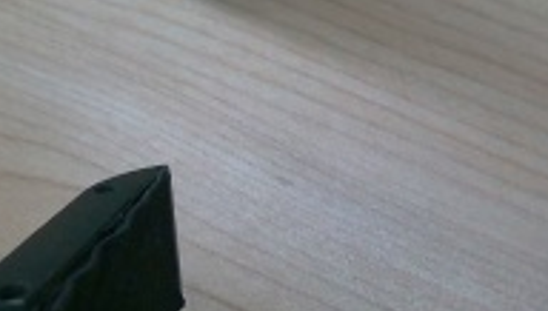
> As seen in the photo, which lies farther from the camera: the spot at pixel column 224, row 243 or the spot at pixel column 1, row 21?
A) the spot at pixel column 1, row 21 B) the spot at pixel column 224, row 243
A)
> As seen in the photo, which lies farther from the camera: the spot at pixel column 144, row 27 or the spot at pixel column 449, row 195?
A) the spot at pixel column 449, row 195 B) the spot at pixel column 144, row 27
B)
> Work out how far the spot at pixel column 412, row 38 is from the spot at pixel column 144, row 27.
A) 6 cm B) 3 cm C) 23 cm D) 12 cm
A)
